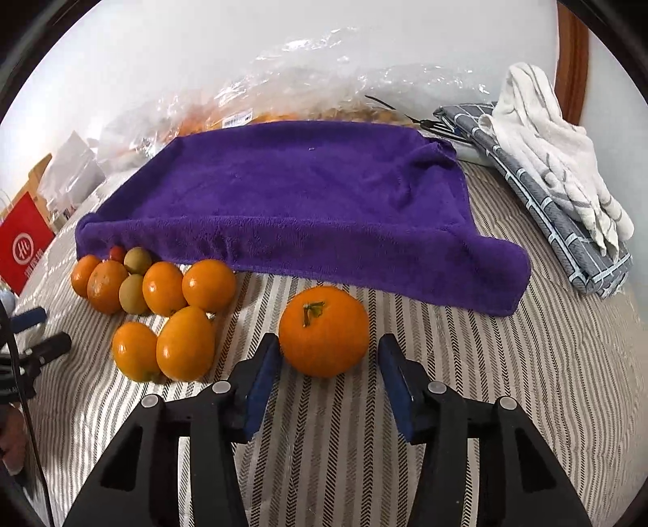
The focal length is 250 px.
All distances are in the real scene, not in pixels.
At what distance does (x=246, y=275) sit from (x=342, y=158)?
0.169m

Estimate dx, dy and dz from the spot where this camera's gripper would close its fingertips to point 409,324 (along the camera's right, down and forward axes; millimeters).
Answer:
(44, -9, 4)

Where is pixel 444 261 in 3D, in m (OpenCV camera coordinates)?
(0.063, -0.008, 0.127)

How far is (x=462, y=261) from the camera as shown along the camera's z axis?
0.409 ft

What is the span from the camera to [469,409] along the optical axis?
0.203 feet

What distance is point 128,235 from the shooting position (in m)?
0.151

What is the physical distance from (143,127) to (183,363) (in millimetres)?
459

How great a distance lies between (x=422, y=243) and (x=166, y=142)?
0.403 metres

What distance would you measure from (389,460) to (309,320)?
0.241 ft

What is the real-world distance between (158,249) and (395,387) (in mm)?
182

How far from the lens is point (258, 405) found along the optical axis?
0.072 metres

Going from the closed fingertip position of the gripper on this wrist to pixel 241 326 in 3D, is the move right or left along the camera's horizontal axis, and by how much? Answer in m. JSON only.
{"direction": "left", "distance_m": 0.051}

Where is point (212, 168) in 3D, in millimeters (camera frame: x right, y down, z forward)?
(-140, -128, 256)

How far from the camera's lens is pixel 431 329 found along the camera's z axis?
0.130m

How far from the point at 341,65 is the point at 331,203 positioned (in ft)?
0.888

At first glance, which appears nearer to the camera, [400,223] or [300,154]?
[400,223]

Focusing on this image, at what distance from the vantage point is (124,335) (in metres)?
0.096

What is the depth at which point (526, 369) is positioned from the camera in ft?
0.350

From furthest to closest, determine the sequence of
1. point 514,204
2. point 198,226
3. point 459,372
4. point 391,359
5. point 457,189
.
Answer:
point 514,204, point 457,189, point 198,226, point 459,372, point 391,359

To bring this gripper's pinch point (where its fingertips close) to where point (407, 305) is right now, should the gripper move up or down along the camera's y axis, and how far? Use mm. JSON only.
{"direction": "up", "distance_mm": 19}

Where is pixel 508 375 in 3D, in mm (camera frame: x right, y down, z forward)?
(102, 56, 106)

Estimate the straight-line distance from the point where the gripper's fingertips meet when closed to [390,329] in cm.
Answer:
3.3

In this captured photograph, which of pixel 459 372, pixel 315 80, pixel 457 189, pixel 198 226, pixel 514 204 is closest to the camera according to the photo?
pixel 459 372

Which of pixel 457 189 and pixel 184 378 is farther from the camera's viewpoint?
pixel 457 189

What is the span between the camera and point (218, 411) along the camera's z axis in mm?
60

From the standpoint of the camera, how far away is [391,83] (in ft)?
0.859

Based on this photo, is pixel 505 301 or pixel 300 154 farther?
pixel 300 154
